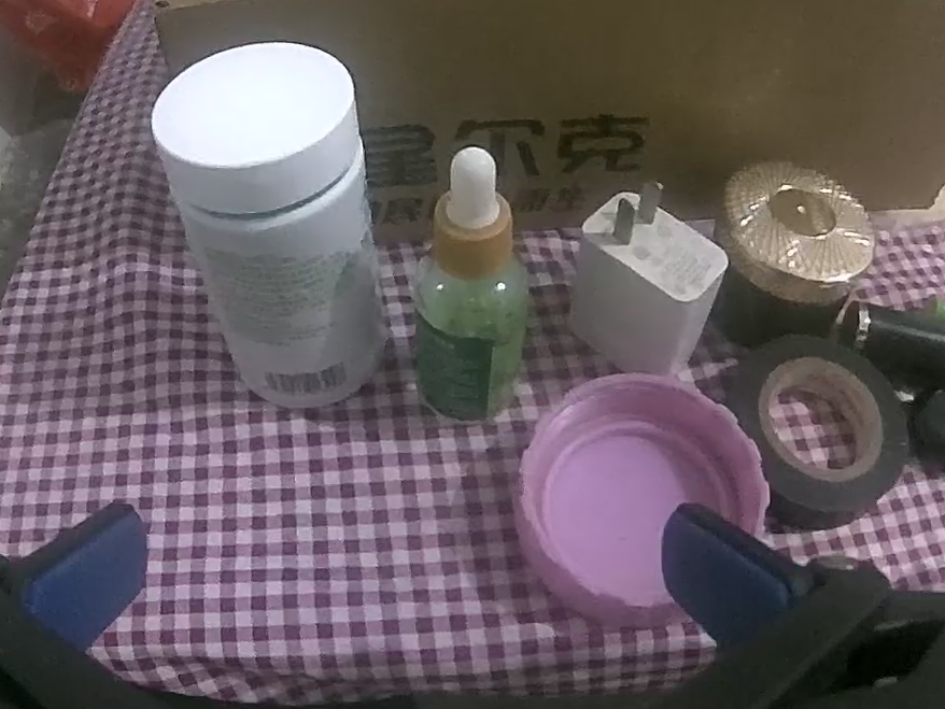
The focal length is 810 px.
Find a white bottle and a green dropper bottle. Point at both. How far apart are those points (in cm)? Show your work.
White bottle: at (280, 237), depth ≈ 21.2 cm
Green dropper bottle: at (470, 301), depth ≈ 22.9 cm
Offset across the image ≈ 5.4 cm
Depth offset = 22.9 − 21.2 = 1.7 cm
Straight-line distance = √(offset across the image² + depth offset²) = √(5.4² + 1.7²) = 5.7 cm
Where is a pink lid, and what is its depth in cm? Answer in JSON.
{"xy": [635, 495], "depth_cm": 24.9}
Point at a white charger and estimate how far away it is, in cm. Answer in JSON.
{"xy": [651, 280], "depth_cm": 24.6}
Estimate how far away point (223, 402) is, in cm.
28.1
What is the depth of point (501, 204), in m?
0.214
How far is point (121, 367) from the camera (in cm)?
29.4
